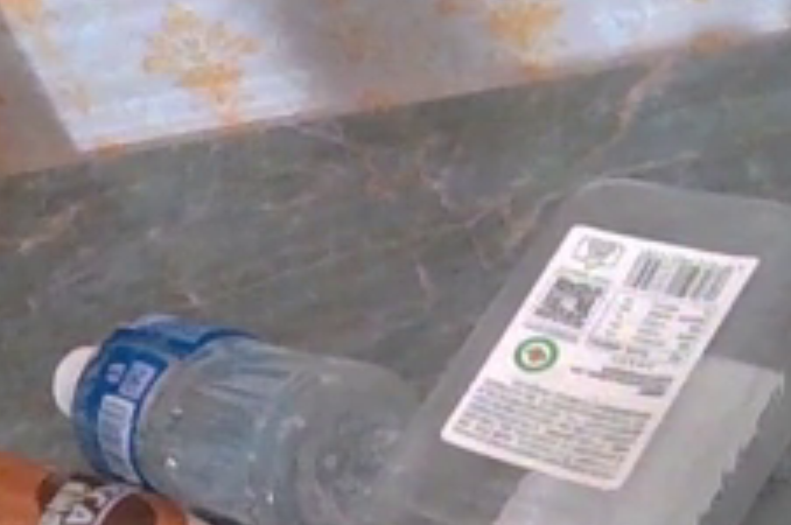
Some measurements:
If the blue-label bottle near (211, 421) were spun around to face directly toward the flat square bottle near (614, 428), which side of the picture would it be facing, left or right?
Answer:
right
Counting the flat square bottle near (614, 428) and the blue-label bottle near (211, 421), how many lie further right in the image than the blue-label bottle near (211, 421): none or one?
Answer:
one
